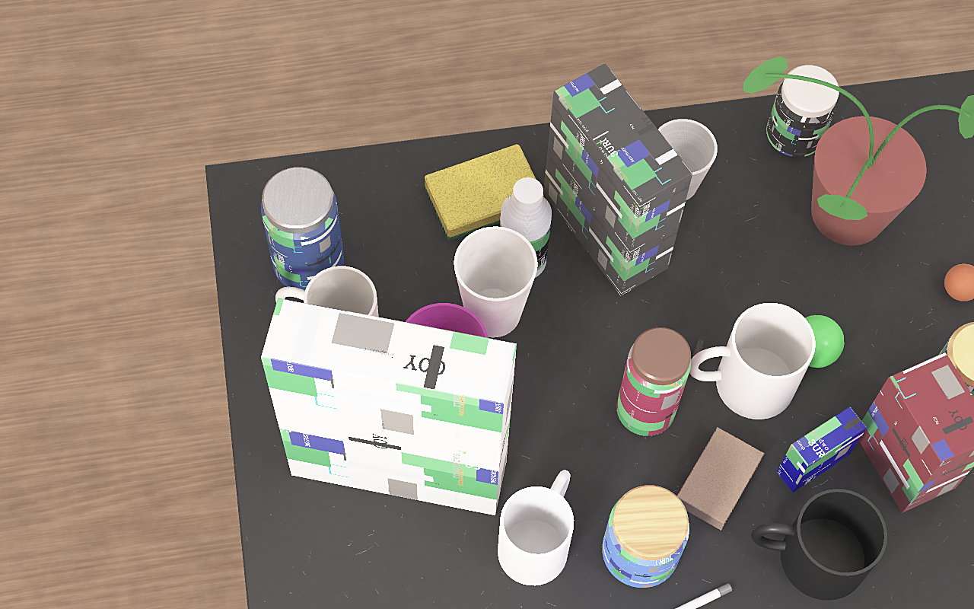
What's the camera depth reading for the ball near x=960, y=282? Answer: 172 cm
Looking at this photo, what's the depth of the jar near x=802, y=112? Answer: 174 cm
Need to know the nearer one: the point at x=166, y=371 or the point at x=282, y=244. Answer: the point at x=282, y=244
